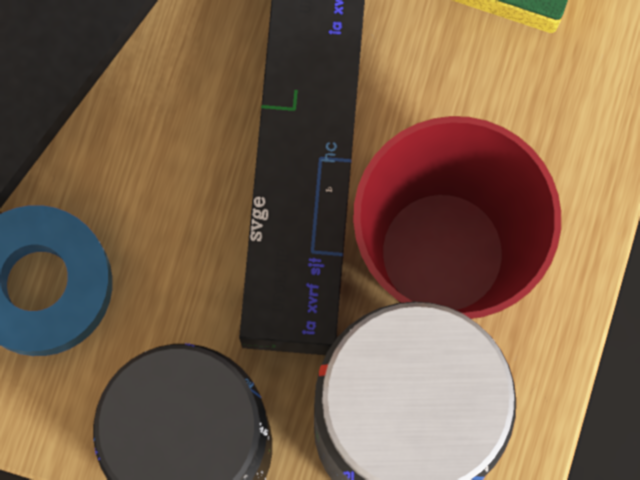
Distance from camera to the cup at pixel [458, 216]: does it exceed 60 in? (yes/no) no
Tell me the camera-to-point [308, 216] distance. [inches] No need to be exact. 31 in
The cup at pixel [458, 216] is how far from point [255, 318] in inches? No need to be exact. 5 in
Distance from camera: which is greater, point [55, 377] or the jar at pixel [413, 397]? point [55, 377]
